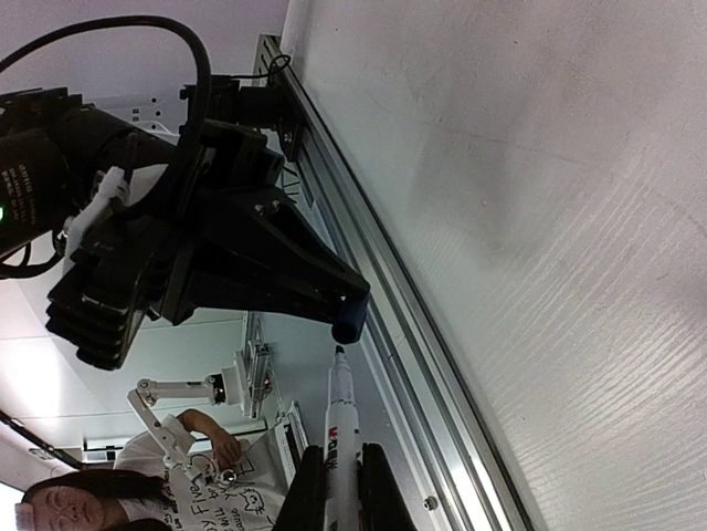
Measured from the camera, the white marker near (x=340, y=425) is 10.1 cm away.
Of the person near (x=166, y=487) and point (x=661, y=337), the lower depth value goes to point (x=661, y=337).
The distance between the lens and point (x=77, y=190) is 16.1 cm.
